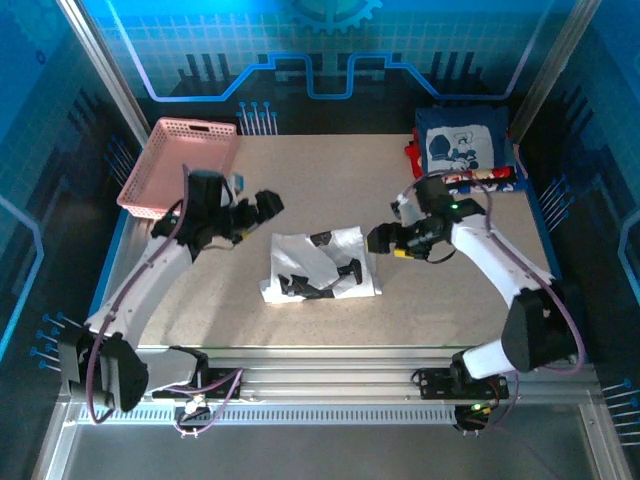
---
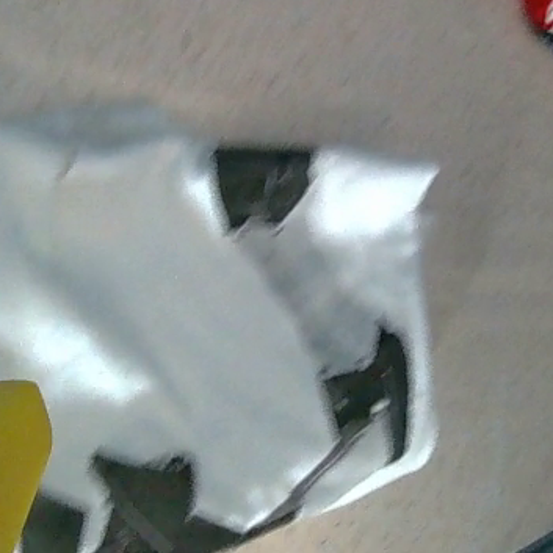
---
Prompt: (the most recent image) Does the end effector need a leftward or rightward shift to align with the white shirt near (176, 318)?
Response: Left

